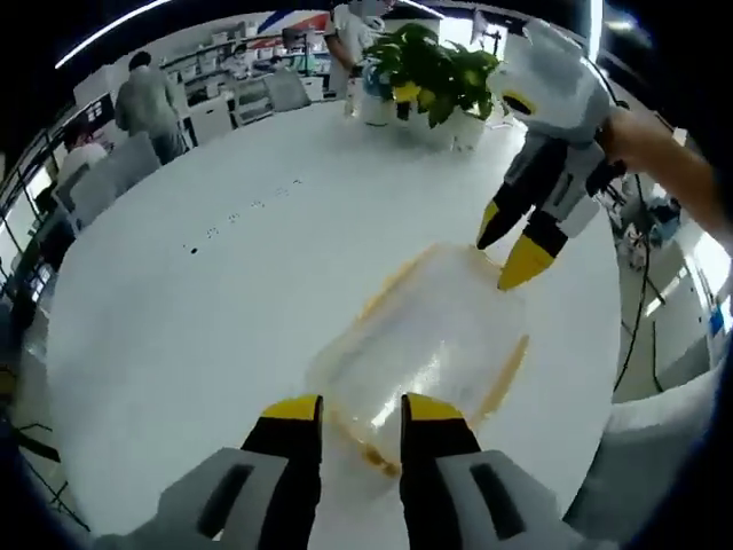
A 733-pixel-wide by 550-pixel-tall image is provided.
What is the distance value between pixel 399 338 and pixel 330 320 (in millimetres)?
70

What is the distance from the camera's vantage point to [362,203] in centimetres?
35.8

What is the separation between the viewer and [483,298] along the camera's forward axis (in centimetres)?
25.9

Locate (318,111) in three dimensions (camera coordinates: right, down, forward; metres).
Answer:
(-0.171, -0.655, 0.745)

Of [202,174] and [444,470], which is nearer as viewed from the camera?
[444,470]

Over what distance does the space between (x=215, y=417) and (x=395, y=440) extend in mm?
166

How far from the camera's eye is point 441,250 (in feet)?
0.990

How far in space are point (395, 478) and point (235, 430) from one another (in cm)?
14.6

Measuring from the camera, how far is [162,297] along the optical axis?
0.810ft

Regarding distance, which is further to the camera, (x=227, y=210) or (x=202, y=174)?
(x=202, y=174)

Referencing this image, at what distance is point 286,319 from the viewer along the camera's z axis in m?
0.239

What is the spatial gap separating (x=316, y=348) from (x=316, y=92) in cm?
332.0

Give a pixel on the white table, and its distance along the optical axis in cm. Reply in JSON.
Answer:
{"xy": [229, 298], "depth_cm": 25.1}

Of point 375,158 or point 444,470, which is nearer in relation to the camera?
point 444,470

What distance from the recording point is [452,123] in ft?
1.480

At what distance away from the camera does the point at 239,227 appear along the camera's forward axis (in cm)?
32.5

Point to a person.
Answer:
[143,97]

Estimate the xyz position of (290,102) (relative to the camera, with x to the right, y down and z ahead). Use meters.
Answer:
(-0.719, -1.772, 1.808)

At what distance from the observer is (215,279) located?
26.7cm

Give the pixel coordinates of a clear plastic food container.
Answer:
(424,344)

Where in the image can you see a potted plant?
[430, 75]
